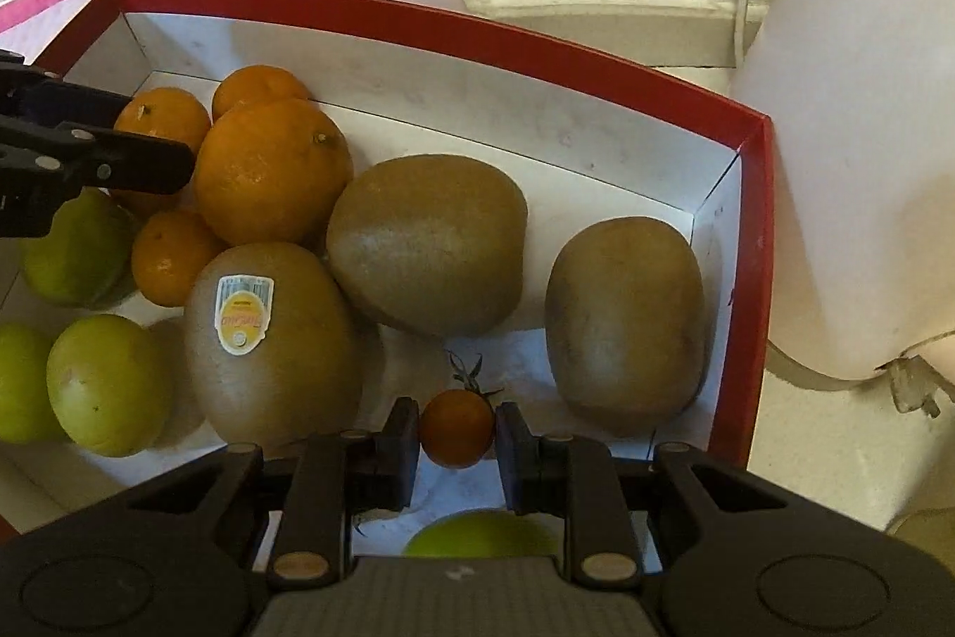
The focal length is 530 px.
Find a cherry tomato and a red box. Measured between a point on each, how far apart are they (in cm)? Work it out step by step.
Cherry tomato: pixel (457, 429), depth ≈ 14.1 cm
Red box: pixel (755, 238), depth ≈ 14.3 cm
Offset across the image ≈ 10.6 cm
Depth offset = 14.3 - 14.1 = 0.2 cm
Distance = sqrt(offset across the image^2 + depth offset^2) = sqrt(10.6^2 + 0.2^2) = 10.6 cm
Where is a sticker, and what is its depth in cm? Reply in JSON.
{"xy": [243, 316], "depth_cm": 13.8}
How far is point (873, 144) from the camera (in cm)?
12.1
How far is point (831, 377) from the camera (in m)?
0.204
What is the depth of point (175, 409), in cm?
17.7
